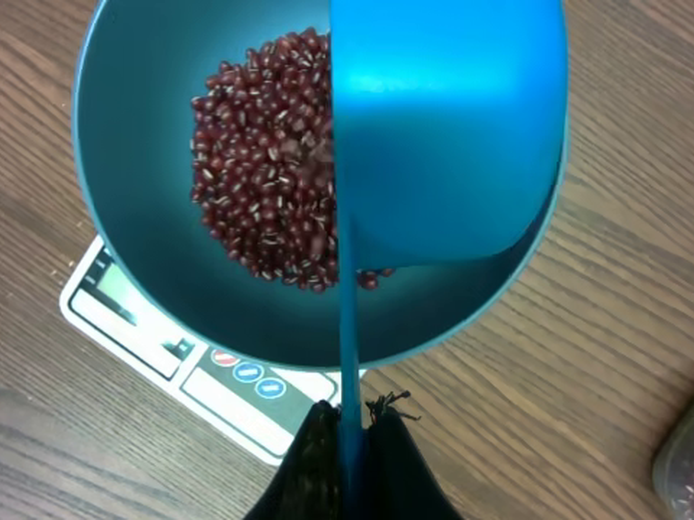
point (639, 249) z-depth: 0.257 metres
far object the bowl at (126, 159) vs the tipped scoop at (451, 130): the bowl
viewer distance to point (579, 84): 0.252 metres
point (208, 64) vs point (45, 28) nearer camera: point (208, 64)
